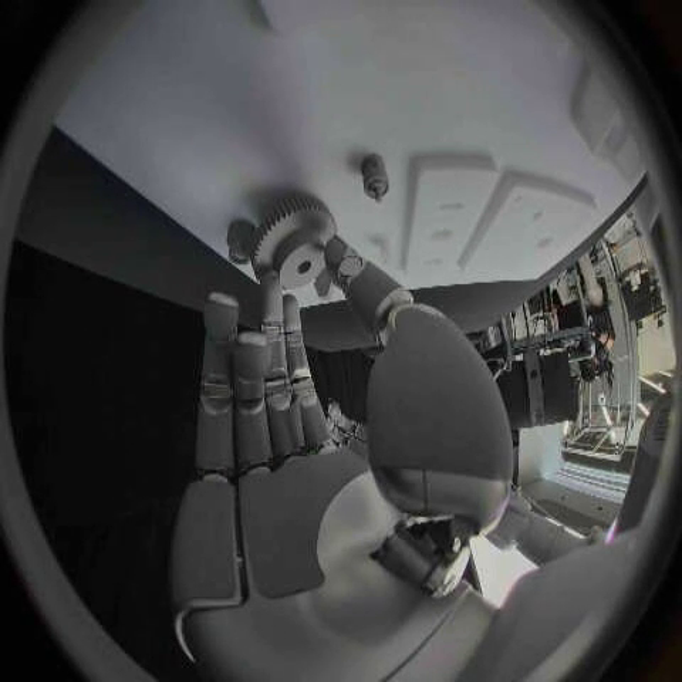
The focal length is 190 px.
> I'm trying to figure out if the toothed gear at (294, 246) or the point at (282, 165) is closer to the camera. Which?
the point at (282, 165)
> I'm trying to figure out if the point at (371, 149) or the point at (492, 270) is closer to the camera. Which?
the point at (371, 149)
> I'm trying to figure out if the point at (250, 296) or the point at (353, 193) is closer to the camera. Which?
the point at (353, 193)
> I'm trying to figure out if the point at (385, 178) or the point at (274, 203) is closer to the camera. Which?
the point at (385, 178)
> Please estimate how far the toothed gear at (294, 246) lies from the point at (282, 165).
4.3 cm
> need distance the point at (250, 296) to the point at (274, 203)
15.8 cm
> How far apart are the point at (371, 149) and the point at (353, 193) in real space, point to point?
3.0 cm
